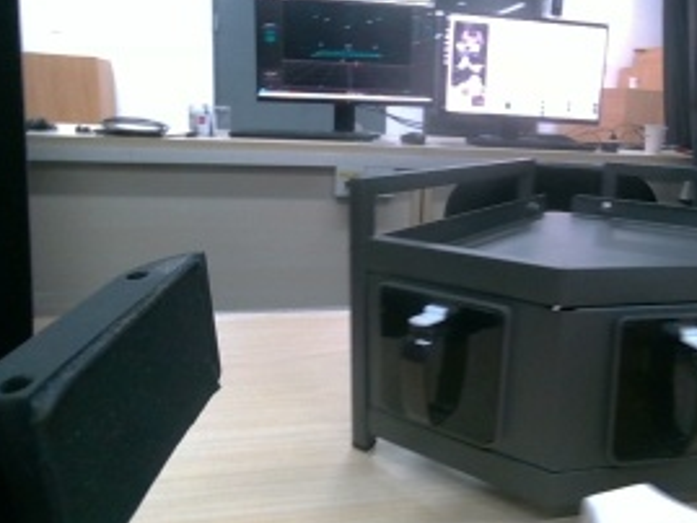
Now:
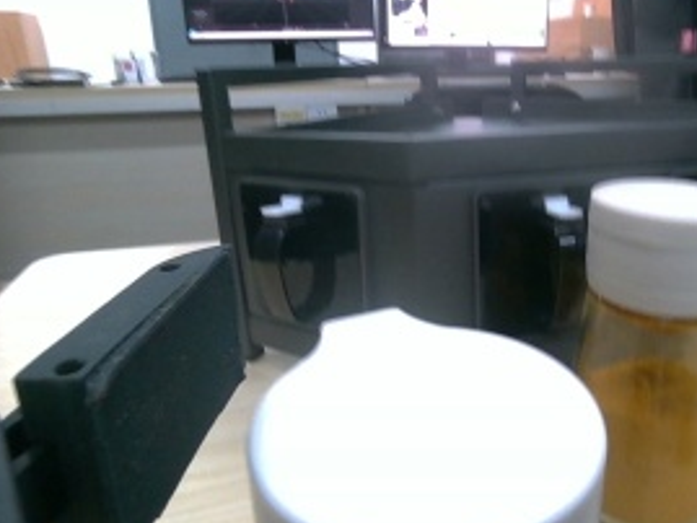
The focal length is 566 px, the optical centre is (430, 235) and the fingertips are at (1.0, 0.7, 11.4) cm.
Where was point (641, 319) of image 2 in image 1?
out of view
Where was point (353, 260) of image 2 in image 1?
[490, 371]
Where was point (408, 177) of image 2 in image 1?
[558, 302]
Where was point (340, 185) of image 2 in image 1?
[487, 300]
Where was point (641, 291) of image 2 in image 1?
out of view
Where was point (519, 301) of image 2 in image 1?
[643, 413]
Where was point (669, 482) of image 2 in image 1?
out of view
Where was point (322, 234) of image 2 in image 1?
[455, 338]
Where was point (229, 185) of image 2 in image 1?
[367, 285]
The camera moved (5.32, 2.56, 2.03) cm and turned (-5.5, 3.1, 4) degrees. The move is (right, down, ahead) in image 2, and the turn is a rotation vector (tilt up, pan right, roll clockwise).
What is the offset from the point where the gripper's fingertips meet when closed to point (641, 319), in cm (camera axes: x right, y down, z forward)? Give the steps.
In image 1: out of view, so can't triangulate
Depth by eye ≈ 19.0 cm
Right of the camera = (x − centre x) × depth ÷ focal length = (641 − 430) × 19.0 ÷ 566 = 7.1 cm
Down from the camera = (y − centre y) × depth ÷ focal length = (319 − 235) × 19.0 ÷ 566 = 2.8 cm
Offset = (right, down, depth) − fingertips = (7.1, 2.8, 19.0) − (1.0, 0.7, 11.4) = (6.1, 2.1, 7.6) cm
If I closed now, would that point be between the fingertips? no
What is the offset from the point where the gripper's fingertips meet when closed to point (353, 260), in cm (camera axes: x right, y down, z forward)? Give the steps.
In image 1: (490, 371)
Lens distortion: small
Without the rotation = (490, 371) rotated by (5.5, -3.1, -4) degrees = (466, 311)
Disparity in x = 466 − 353 = 113 px
Pixels from centre = 466 − 430 = 36 px
Depth = (focal length × move right − pixels from centre × move ahead) ÷ disparity = (566 × 5.32 − 36 × 2.03) ÷ 113 = (3011.12 − 73.08) ÷ 113 = 2938.04 ÷ 113 = 26.0 cm
Right of the camera = (x − centre x) × depth ÷ focal length = (353 − 430) × 26.0 ÷ 566 = -3.5 cm
Down from the camera = (y − centre y) × depth ÷ focal length = (260 − 235) × 26.0 ÷ 566 = 1.1 cm
Offset = (right, down, depth) − fingertips = (-3.5, 1.1, 26.0) − (1.0, 0.7, 11.4) = (-4.5, 0.4, 14.6) cm
If I closed now, would that point be between the fingertips? no
